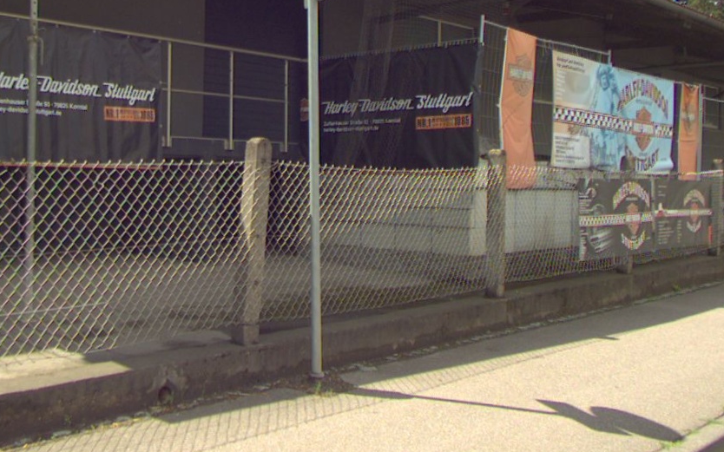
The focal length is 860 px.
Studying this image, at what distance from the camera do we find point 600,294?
9636 millimetres

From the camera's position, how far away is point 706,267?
1217 centimetres

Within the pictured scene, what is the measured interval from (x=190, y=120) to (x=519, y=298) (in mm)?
5585

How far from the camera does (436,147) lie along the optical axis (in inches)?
396

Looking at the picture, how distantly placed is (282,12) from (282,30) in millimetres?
283

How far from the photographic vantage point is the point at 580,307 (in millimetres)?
9180

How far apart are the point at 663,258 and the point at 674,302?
2850mm

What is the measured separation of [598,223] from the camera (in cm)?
938

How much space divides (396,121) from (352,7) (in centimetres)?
503

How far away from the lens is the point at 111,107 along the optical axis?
28.6ft

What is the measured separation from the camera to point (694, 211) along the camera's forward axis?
38.6 feet

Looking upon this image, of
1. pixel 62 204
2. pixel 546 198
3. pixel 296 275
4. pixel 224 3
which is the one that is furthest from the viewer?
pixel 224 3

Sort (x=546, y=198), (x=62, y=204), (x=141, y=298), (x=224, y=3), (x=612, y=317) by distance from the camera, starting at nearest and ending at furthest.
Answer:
(x=141, y=298) < (x=612, y=317) < (x=62, y=204) < (x=546, y=198) < (x=224, y=3)

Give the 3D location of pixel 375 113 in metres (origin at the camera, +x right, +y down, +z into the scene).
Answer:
(0.13, -1.28, 10.39)

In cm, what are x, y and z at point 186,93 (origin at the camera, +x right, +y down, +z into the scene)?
(-244, -177, 1175)

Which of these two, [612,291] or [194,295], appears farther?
[612,291]

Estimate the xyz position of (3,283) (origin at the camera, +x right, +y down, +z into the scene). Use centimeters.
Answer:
(-333, 54, 763)

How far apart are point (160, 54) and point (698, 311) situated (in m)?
6.05

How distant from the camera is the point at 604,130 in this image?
40.3 feet

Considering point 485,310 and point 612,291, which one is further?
point 612,291

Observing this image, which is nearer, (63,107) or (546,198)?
(63,107)

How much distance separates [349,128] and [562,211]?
3.01m

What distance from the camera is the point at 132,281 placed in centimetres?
819
